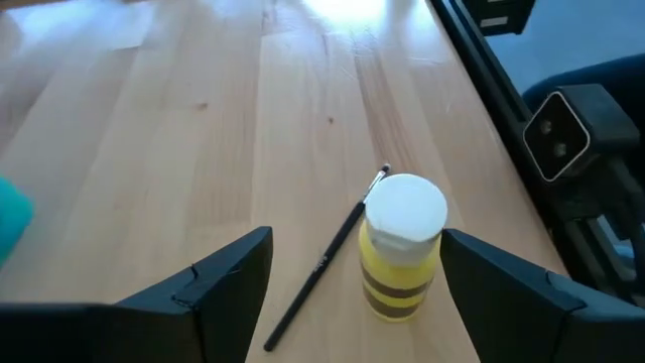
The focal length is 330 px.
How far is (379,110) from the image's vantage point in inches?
10.73

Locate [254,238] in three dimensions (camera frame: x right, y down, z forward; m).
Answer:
(-0.021, 0.016, 0.095)

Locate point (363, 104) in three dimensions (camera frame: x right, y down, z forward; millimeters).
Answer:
(32, -69, 278)

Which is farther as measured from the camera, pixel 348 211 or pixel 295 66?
pixel 295 66

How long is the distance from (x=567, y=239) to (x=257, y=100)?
25.6cm

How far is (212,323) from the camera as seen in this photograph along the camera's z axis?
2.54 inches

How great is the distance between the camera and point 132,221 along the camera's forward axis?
0.777 ft

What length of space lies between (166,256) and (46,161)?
16.5cm

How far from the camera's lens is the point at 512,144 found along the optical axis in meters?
0.239

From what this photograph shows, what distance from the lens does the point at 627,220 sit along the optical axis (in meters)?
0.168

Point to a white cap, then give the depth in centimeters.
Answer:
(402, 253), 10.9 centimeters

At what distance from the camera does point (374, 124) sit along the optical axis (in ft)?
0.867

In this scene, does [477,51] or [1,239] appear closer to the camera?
[1,239]

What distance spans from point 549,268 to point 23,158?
41.7 cm

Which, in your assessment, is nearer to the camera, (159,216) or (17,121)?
(159,216)

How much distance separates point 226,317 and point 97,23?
0.495 metres

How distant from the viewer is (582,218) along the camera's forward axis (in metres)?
0.196

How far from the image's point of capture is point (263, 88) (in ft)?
0.999

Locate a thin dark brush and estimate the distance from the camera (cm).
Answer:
(323, 264), 20.0 cm
